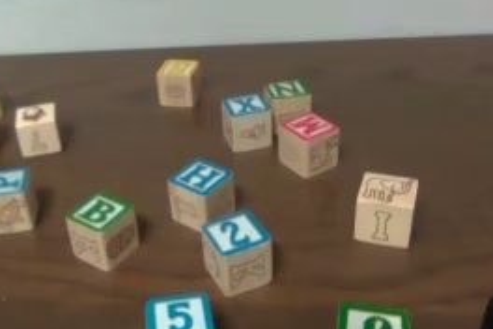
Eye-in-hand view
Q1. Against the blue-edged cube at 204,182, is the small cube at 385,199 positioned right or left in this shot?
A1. right

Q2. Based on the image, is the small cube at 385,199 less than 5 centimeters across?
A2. yes

